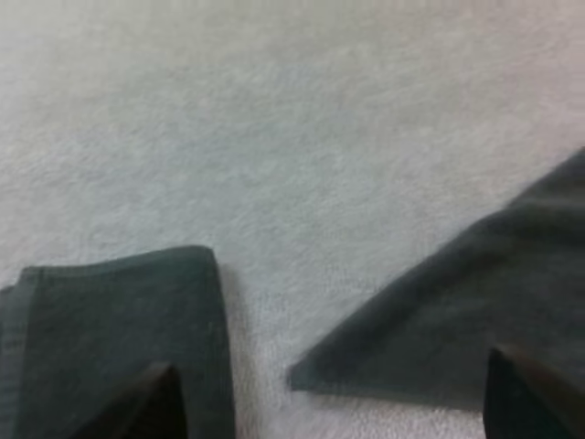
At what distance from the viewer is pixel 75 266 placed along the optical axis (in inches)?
13.53

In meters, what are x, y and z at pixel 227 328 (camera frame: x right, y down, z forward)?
(-0.045, 0.058, 0.327)

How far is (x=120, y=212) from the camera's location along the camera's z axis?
0.383 meters

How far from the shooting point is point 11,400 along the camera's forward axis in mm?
302

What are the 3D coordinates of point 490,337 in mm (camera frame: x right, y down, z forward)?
(121, 71, 365)

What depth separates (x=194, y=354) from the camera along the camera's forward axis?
1.046 ft

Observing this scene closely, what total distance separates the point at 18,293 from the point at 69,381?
0.064 meters

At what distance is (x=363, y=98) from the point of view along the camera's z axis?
44.2 centimetres

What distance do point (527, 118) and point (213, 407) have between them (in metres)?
0.326

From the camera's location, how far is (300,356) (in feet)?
1.154

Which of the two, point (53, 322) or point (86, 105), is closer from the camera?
point (53, 322)

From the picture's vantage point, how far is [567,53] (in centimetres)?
48.1

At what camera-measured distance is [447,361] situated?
357 mm

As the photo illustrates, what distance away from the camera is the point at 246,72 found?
0.443 metres

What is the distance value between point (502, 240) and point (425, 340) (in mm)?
96

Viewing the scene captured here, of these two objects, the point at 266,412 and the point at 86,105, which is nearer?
the point at 266,412

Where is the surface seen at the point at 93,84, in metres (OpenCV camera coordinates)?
(-0.160, -0.110, 0.425)

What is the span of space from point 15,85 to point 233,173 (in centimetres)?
17.8

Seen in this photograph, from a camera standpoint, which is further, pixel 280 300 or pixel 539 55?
pixel 539 55

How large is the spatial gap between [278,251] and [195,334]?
0.086 m

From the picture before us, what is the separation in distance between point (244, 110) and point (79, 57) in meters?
0.135
